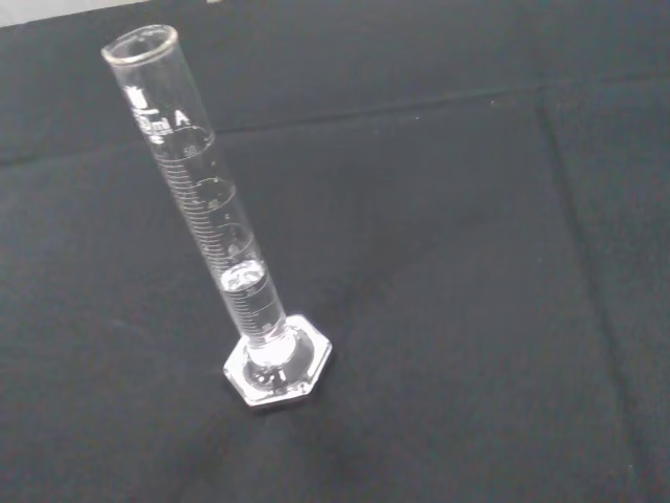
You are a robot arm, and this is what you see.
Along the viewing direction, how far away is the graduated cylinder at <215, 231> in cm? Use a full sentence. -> From the lens, the graduated cylinder at <215, 231> is about 28.6 cm away.
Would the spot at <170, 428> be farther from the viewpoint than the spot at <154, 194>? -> no
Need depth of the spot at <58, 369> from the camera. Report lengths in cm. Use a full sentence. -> The picture puts the spot at <58, 369> at a depth of 40.1 cm.
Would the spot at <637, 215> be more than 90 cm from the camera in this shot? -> no
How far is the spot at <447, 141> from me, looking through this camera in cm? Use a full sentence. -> From the lens, the spot at <447, 141> is about 49.1 cm away.
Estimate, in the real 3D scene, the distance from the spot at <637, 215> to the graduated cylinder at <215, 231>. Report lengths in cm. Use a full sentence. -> The spot at <637, 215> and the graduated cylinder at <215, 231> sit about 26.6 cm from each other.
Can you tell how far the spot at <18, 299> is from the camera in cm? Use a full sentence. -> The depth of the spot at <18, 299> is 45.7 cm.
